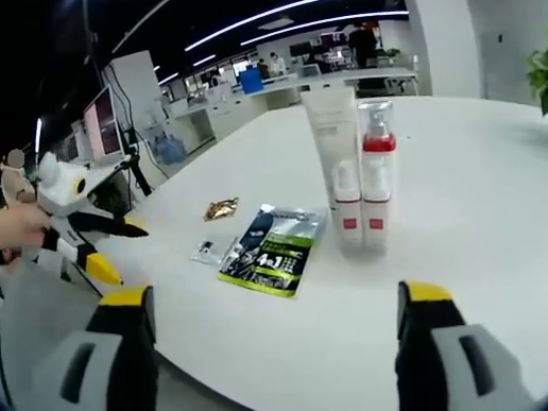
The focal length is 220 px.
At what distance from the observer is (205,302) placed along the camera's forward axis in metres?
0.256

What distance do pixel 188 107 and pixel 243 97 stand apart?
1321 millimetres

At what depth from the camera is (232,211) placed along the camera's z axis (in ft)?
1.368

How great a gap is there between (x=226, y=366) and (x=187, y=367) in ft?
0.154

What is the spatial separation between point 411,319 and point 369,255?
7.41 inches

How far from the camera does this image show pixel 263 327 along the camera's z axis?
0.690 ft

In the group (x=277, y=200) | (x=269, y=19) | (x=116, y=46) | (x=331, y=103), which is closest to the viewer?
(x=331, y=103)

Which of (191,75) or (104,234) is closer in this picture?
(104,234)

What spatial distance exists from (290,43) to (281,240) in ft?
19.039

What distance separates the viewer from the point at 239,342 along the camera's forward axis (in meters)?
0.200

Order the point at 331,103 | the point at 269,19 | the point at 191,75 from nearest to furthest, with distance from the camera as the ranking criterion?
the point at 331,103 < the point at 269,19 < the point at 191,75

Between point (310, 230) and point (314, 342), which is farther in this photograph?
point (310, 230)

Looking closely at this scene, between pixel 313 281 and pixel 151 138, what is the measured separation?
14.646 ft

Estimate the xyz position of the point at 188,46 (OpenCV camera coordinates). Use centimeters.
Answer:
(-208.1, -377.3, 404.3)

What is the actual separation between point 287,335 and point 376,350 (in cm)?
8.9

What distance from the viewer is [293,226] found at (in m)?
0.331

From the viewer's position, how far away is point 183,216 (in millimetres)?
454

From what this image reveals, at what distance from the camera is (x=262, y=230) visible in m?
0.339

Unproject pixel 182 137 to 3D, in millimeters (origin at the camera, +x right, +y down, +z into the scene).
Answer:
(-1576, -1139, 3451)

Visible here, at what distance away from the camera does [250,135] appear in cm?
84.4

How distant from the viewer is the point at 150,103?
3.680m

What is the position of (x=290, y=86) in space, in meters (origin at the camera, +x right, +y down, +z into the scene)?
(0.198, -1.420, 2.393)

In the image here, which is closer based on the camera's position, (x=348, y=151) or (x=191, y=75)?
(x=348, y=151)
